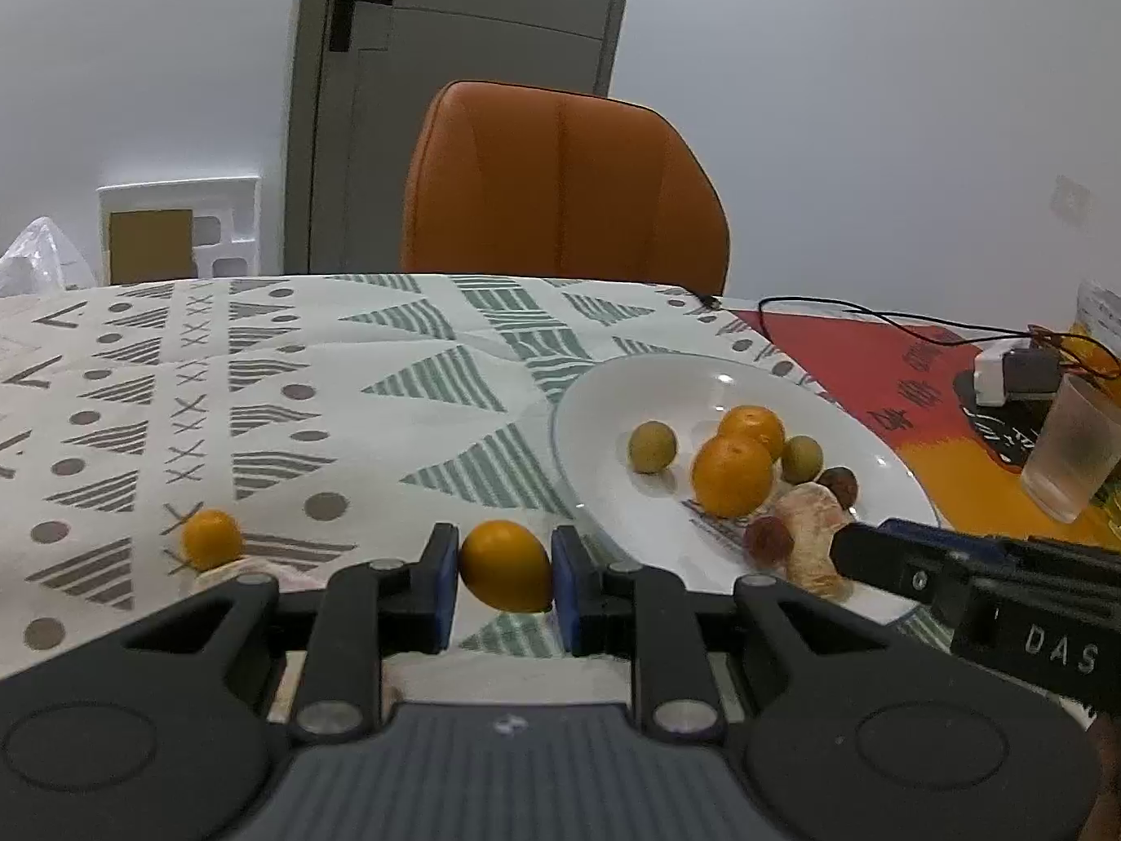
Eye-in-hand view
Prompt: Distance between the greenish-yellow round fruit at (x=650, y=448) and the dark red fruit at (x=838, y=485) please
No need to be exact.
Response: ~106mm

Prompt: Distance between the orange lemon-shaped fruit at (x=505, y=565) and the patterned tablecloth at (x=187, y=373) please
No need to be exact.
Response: ~272mm

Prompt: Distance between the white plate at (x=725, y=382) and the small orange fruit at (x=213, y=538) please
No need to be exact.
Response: ~287mm

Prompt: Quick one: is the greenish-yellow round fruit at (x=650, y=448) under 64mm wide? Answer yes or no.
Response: yes

